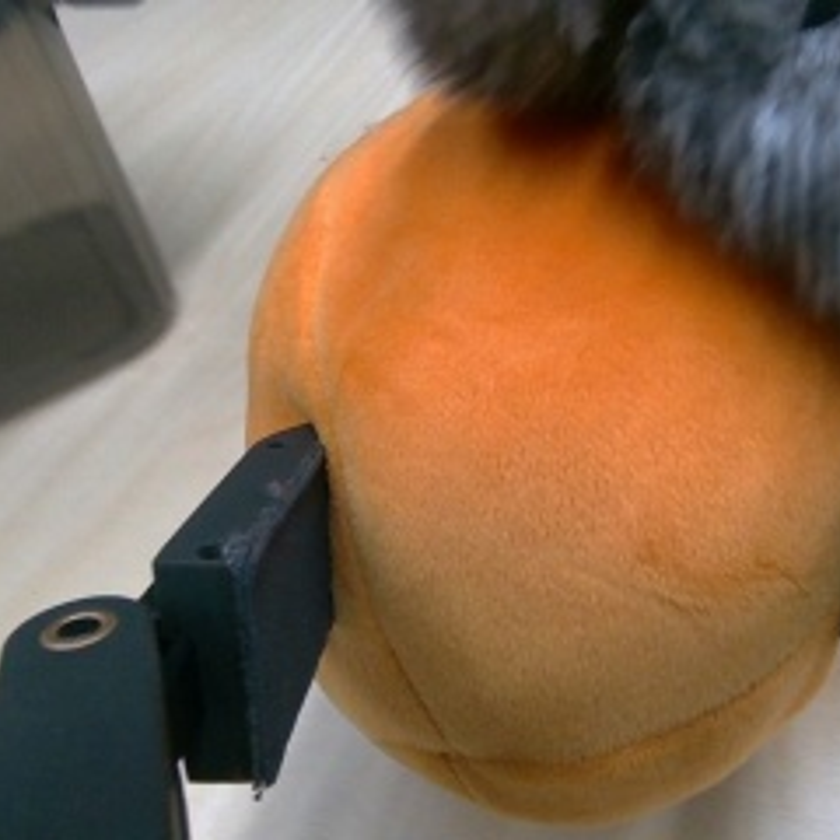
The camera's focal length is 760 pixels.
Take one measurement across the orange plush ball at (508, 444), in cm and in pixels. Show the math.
Physical size ≈ 7.9 cm
Endpoints: (273, 269), (820, 677)
Size in pixels = √((820 - 273)² + (677 - 269)²) = 682 px
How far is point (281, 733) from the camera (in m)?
0.07
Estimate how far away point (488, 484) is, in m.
0.07
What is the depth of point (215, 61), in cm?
41.5
